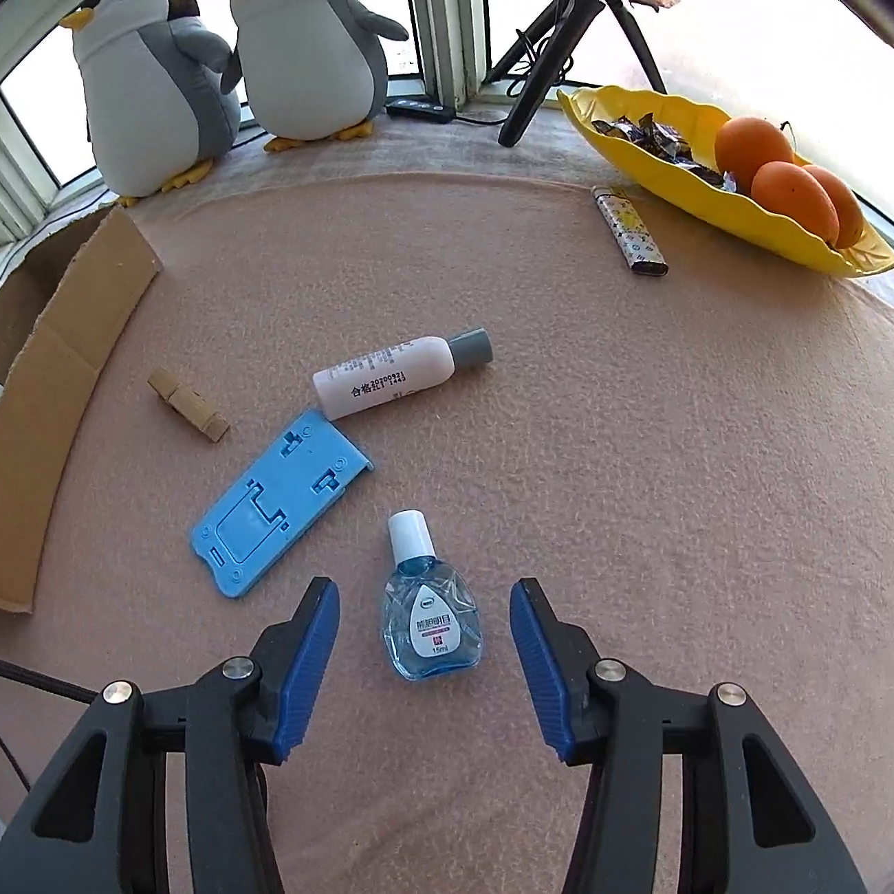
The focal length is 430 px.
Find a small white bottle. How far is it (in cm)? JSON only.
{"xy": [388, 373], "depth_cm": 15.7}
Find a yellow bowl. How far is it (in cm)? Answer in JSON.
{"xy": [732, 212], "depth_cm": 15.3}
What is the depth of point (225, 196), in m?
0.263
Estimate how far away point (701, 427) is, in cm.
15.4
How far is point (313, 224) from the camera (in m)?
0.227
